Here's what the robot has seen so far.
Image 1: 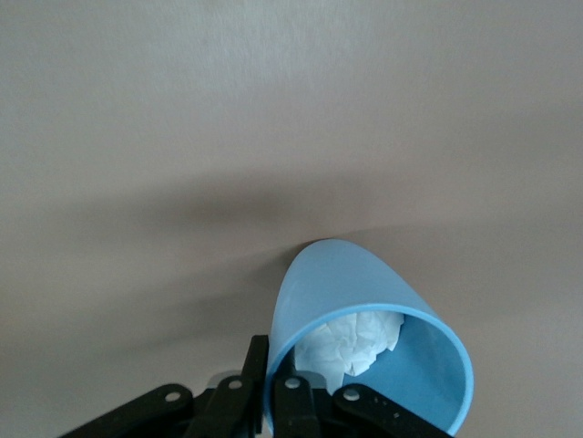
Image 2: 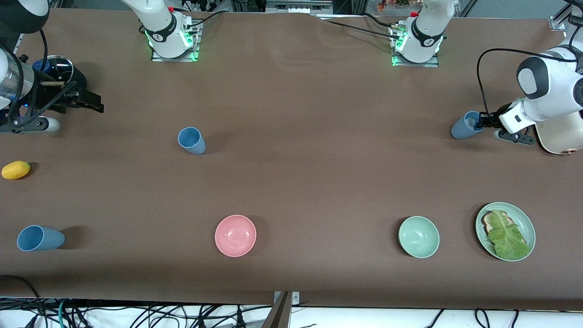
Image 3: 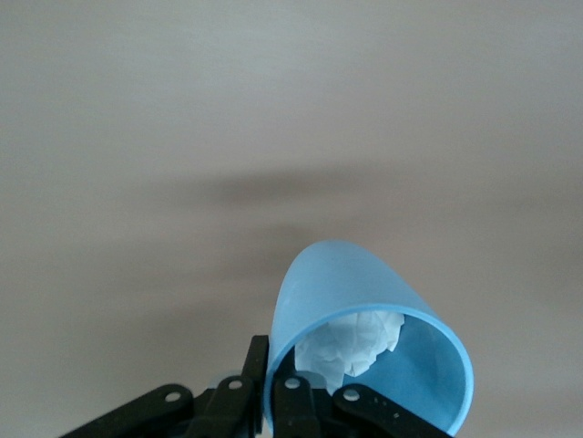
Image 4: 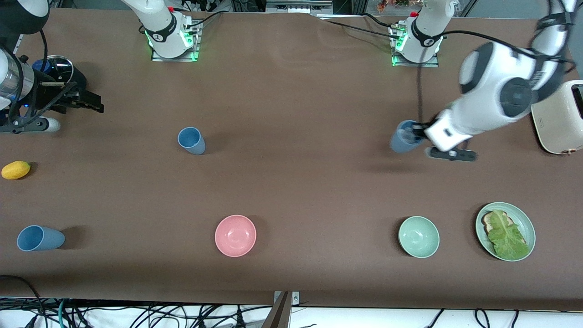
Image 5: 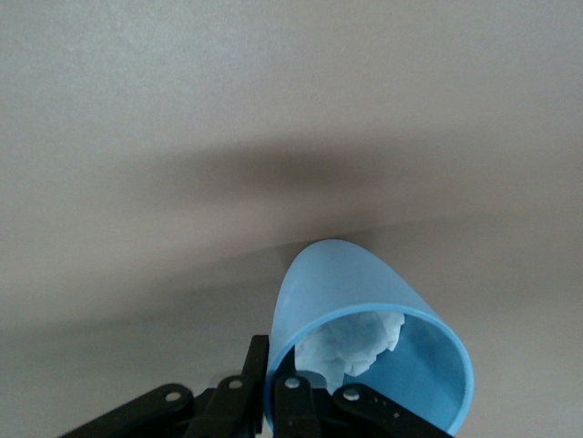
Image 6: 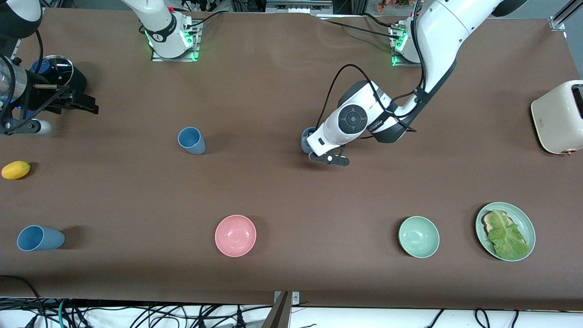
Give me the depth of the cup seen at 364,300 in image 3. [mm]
129 millimetres
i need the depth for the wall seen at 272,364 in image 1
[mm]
130 millimetres
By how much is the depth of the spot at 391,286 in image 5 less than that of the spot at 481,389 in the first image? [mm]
138 millimetres
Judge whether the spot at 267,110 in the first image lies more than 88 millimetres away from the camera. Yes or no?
Yes
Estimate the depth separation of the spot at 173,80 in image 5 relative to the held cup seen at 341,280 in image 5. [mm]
33 millimetres
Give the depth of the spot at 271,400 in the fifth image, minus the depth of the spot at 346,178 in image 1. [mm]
-87 millimetres
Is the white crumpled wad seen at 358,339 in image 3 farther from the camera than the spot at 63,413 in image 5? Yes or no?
No
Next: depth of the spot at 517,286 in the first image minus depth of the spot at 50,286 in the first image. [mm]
49 millimetres
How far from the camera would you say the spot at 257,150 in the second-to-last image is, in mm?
202 millimetres
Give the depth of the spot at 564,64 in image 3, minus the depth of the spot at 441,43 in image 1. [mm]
156 millimetres
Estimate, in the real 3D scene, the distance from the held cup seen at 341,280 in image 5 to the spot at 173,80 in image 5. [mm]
134 millimetres
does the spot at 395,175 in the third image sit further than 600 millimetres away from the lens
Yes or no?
No
